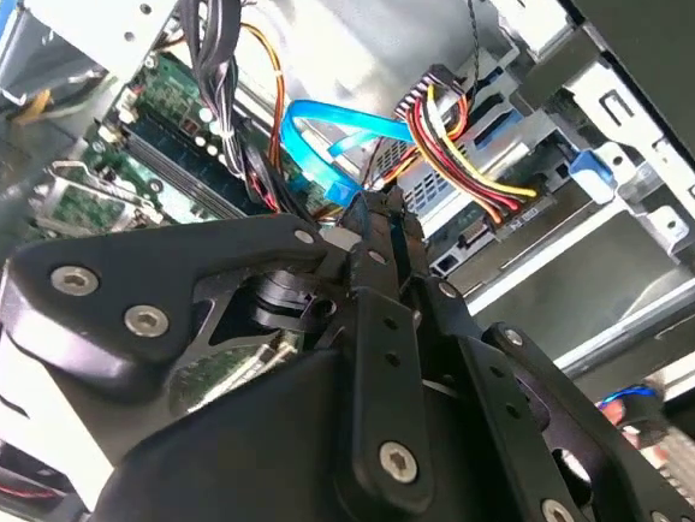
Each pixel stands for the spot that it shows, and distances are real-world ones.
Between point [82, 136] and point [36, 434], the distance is 31 centimeters.
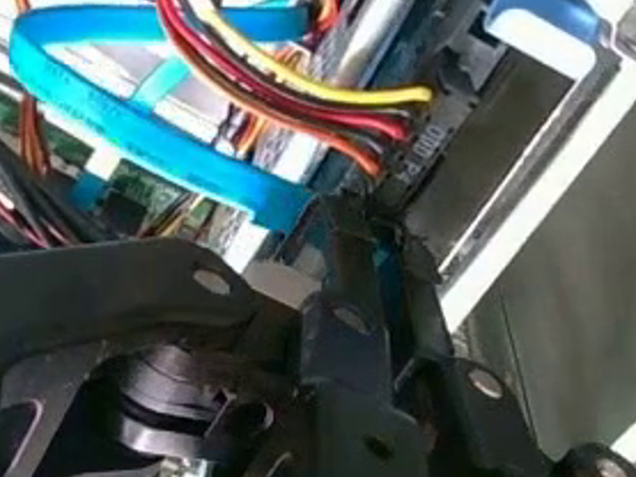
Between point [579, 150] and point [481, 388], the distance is 5 centimeters.
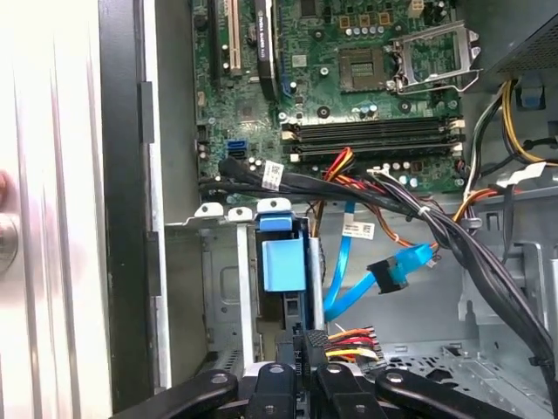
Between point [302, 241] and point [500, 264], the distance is 14 centimeters.
